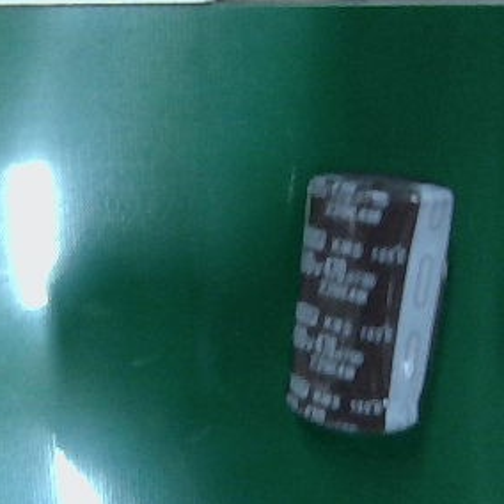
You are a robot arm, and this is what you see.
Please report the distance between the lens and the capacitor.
186 mm.
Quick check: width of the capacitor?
33 mm.
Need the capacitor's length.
61 mm.
